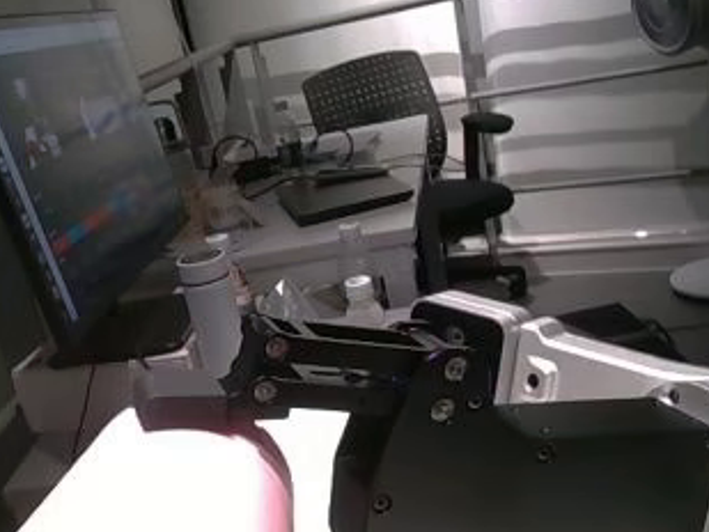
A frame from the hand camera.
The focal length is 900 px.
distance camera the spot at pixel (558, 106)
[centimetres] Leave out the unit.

309.9

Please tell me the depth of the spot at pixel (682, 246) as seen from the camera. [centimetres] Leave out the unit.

316.0

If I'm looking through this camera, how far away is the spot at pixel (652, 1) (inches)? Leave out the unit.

104.2

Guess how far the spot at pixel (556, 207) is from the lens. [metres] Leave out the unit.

3.212

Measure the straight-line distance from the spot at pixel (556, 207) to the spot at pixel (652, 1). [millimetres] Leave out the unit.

780

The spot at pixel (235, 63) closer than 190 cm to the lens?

no

